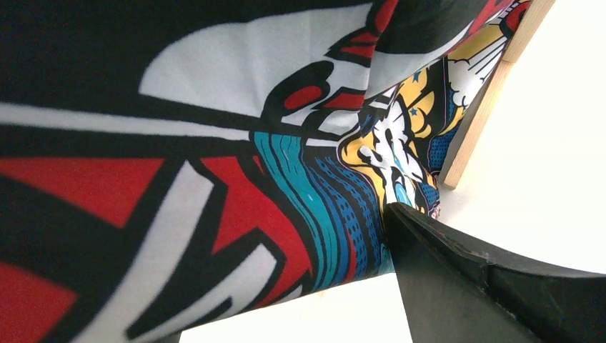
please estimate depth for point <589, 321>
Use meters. 0.049 m
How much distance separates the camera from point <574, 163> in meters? 0.267 m
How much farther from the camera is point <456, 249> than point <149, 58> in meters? 0.035 m
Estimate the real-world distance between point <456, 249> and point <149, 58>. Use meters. 0.087 m
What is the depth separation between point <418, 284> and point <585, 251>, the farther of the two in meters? 0.147 m
